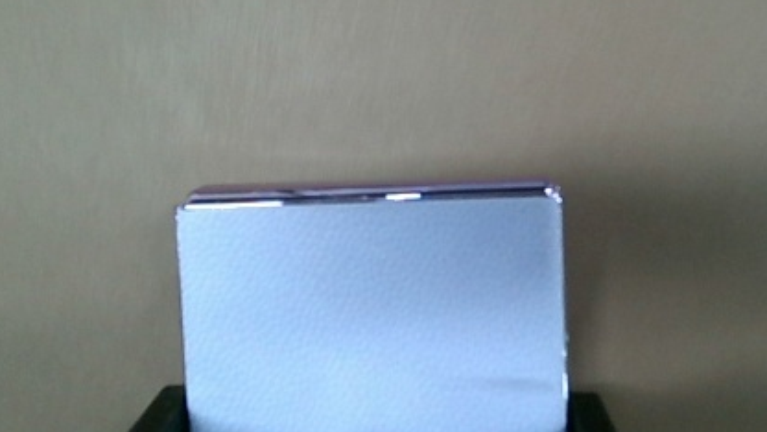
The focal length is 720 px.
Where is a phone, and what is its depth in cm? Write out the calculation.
Position in the image: (377, 329)
Edges: (187, 395), (567, 388)
Span in pixels = sqrt((567 - 187)^2 + (395 - 388)^2) = 380 px
Physical span: about 7.3 cm
Depth = focal length * physical span / span in pixels = 720 * 7.3 / 380 = 13.8 cm
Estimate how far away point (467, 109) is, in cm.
15.6
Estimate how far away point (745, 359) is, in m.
0.153
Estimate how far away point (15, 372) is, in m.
0.162
